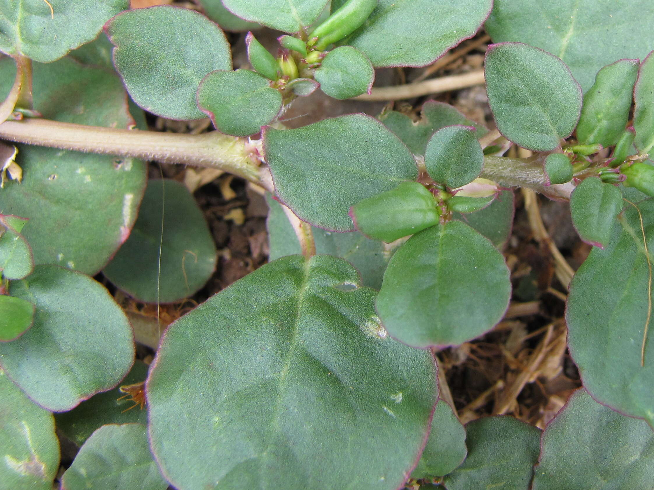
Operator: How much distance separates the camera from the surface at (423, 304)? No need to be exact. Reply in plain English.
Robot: The surface at (423, 304) has a depth from the camera of 82 mm.
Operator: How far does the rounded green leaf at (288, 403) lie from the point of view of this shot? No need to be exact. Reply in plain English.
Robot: Seen from the camera, the rounded green leaf at (288, 403) lies at a depth of 93 mm.
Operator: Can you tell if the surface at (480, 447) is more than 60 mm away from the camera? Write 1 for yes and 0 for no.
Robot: 1
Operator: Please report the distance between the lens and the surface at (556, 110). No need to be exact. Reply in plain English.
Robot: In camera coordinates, the surface at (556, 110) has a depth of 94 mm.
